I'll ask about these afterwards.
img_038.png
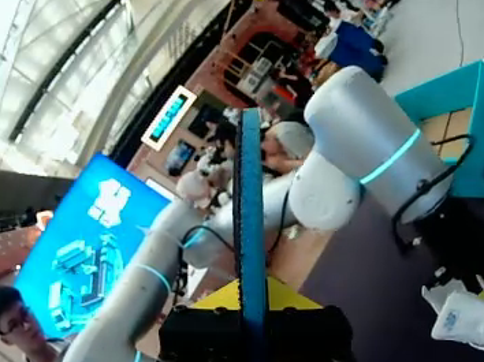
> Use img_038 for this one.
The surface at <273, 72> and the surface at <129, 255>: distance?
4.97 metres
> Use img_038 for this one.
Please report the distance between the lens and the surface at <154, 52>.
5.95 metres
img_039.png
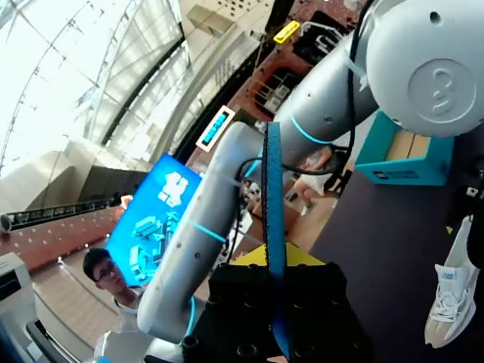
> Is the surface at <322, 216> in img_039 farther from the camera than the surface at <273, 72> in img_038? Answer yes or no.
no
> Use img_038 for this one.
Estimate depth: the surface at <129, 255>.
1.39 metres
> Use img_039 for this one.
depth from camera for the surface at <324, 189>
2.10 metres
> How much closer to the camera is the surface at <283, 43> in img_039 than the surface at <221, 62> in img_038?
1.68 metres
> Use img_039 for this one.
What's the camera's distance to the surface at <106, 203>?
5.27 metres
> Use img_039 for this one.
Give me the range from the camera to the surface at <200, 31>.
5.13 metres
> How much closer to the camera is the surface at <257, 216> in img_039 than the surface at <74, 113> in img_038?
2.43 metres
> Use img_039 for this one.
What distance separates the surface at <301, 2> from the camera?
4.45 metres
